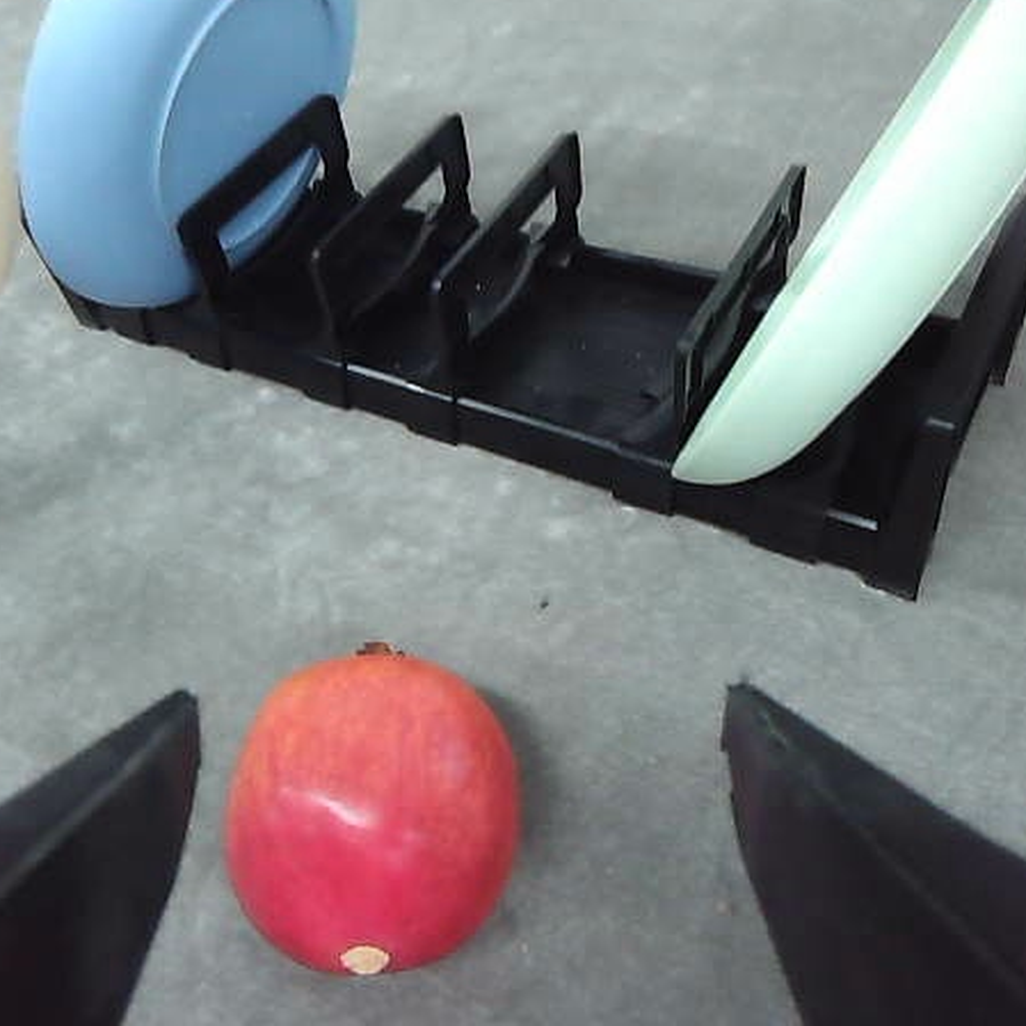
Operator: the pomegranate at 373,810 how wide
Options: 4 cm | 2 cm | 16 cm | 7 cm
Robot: 7 cm
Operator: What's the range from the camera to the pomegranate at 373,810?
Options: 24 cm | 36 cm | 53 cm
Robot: 24 cm
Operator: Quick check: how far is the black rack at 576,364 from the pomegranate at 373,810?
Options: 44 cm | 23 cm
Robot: 23 cm
